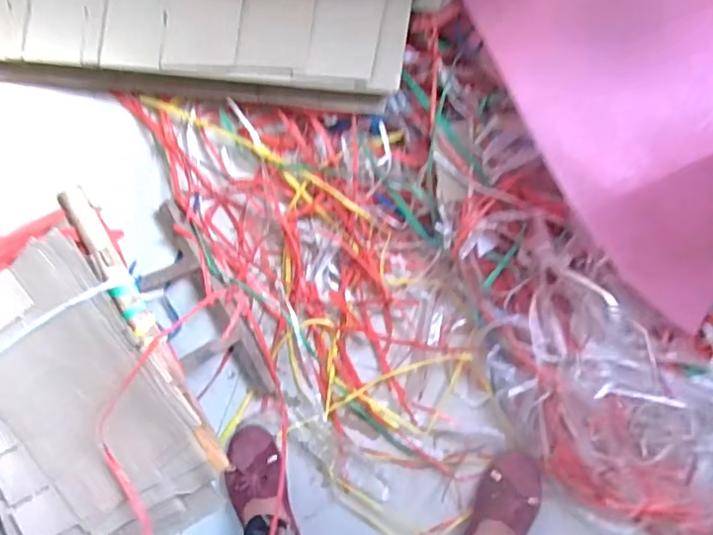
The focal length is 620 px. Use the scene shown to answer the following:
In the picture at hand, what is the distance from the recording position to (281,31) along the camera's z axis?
0.789 metres

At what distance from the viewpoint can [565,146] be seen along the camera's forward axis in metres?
0.688

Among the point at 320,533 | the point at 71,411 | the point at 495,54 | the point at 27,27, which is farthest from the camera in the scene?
the point at 320,533

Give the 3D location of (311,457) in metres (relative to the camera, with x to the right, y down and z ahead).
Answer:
(-0.067, 0.279, 0.925)

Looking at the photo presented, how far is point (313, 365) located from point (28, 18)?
0.621m

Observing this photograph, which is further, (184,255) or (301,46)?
(184,255)

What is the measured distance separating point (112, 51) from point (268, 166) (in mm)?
256

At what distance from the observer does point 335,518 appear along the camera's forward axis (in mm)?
931

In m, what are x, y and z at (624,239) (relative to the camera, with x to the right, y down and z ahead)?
(0.295, -0.032, 0.710)

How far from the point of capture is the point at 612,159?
674 millimetres

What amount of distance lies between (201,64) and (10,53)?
0.267 m

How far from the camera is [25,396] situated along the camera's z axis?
595 mm

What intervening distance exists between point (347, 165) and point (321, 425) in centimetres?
37.4

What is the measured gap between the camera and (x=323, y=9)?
31.04 inches

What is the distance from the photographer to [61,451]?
600mm

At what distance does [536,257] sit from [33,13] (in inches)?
29.54

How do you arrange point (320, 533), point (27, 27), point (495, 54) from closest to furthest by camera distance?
point (495, 54)
point (27, 27)
point (320, 533)

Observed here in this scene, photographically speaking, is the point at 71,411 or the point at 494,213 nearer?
the point at 71,411

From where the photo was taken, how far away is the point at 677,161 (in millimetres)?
647

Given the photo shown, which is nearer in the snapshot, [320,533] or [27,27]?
[27,27]

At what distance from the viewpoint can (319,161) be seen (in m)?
0.864

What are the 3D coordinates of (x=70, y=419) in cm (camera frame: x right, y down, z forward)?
(-28.0, 14.8, 59.8)

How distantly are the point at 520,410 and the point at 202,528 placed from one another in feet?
1.625
